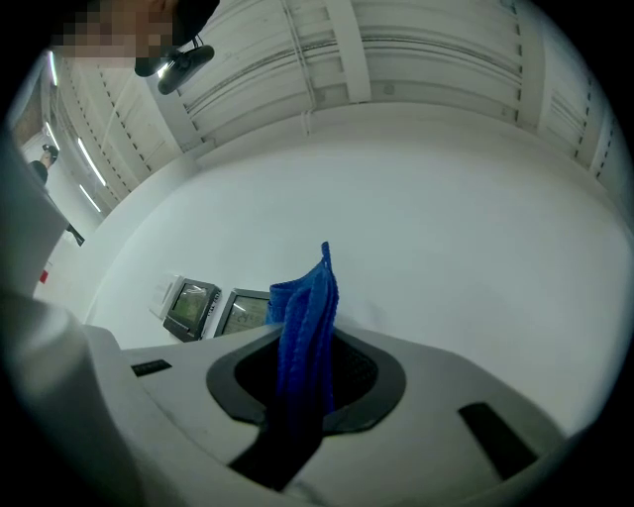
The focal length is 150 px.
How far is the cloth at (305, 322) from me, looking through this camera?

The cloth at (305, 322) sits about 8.0 centimetres away.

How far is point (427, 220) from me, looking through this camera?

Point (427, 220) sits about 16.5 centimetres away.

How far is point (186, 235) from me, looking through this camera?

Point (186, 235) sits about 32.9 centimetres away.

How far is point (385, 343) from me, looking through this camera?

Point (385, 343) sits about 7.2 centimetres away.

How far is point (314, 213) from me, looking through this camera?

Point (314, 213) sits about 24.0 centimetres away.

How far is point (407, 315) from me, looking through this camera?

Point (407, 315) sits about 11.3 centimetres away.

